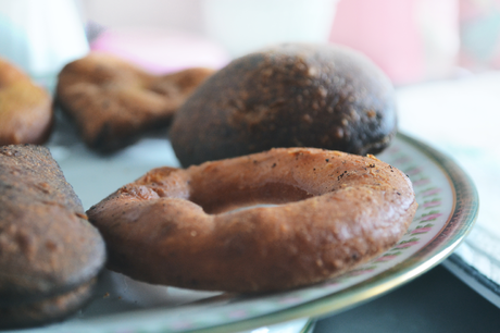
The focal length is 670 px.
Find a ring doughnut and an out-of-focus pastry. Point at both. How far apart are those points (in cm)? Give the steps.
Ring doughnut: at (257, 236), depth: about 17.1 cm
Out-of-focus pastry: at (287, 105), depth: about 23.7 cm
Offset across the image: about 4.1 cm
Depth offset = 23.7 - 17.1 = 6.6 cm
Straight-line distance = sqrt(offset across the image^2 + depth offset^2) = sqrt(4.1^2 + 6.6^2) = 7.8 cm
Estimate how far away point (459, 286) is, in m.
0.213
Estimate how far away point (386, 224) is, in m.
0.180
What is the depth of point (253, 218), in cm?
17.5
